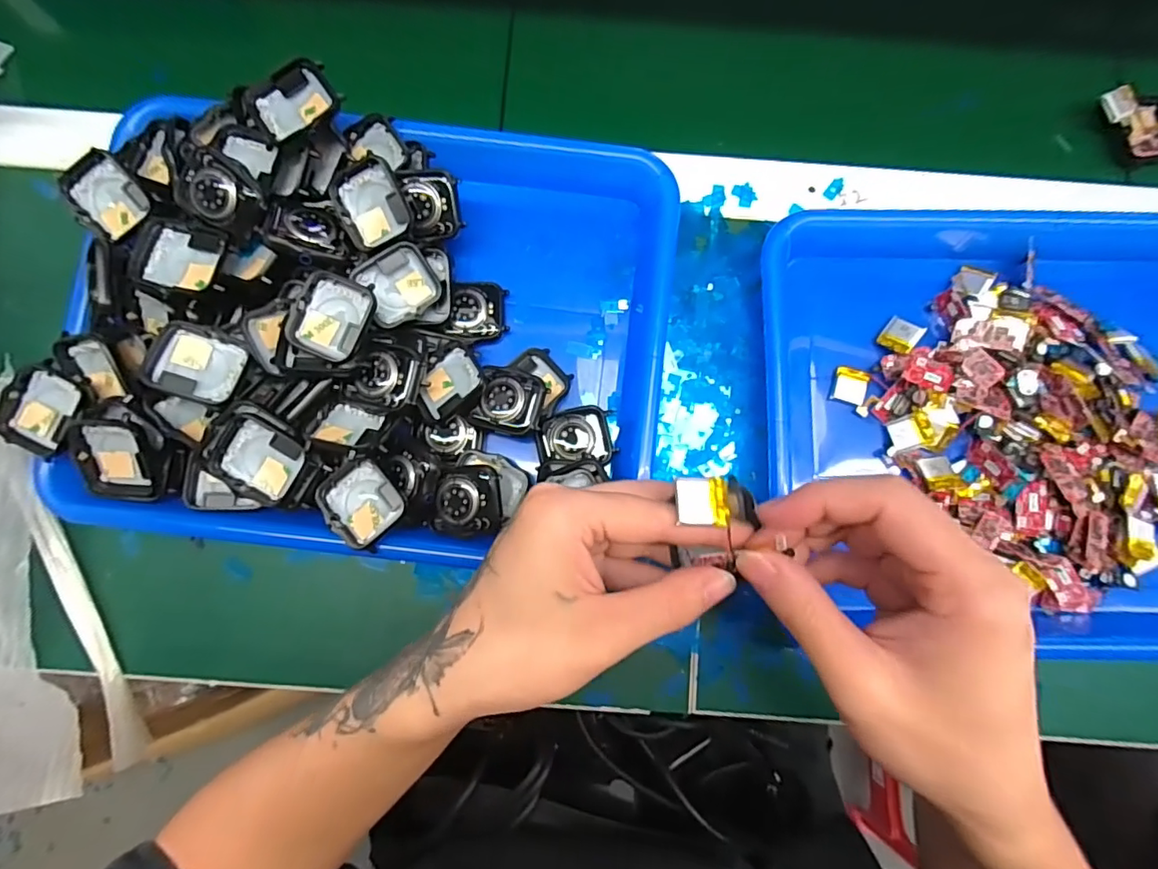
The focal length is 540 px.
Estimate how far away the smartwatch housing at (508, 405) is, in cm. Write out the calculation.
Opposite edges: (480, 393), (542, 410)
Physical size ≈ 3.7 cm
Size in pixels = √((542 − 480)² + (410 − 393)²) = 64 px
Distance from the camera = focal length × physical size ÷ size in pixels = 540 × 3.7 ÷ 64 = 31.2 cm
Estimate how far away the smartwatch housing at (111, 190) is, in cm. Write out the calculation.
Opposite edges: (74, 163), (134, 229)
Physical size ≈ 5.0 cm
Size in pixels = √((134 − 74)² + (229 − 163)²) = 89 px
Distance from the camera = focal length × physical size ÷ size in pixels = 540 × 5.0 ÷ 89 = 30.3 cm
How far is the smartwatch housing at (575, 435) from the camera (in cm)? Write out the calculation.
Opposite edges: (536, 435), (611, 435)
Physical size ≈ 4.3 cm
Size in pixels = 611 − 536 = 75 px
Distance from the camera = focal length × physical size ÷ size in pixels = 540 × 4.3 ÷ 75 = 31.0 cm
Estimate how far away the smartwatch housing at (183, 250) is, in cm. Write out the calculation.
Opposite edges: (133, 246), (218, 269)
Physical size ≈ 4.5 cm
Size in pixels = √((218 − 133)² + (269 − 246)²) = 88 px
Distance from the camera = focal length × physical size ÷ size in pixels = 540 × 4.5 ÷ 88 = 27.6 cm
